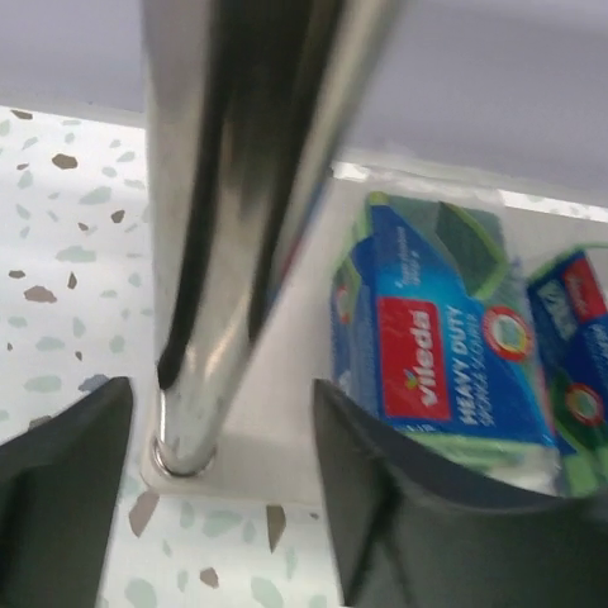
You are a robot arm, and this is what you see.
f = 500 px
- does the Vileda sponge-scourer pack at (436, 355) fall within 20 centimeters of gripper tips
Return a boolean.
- True
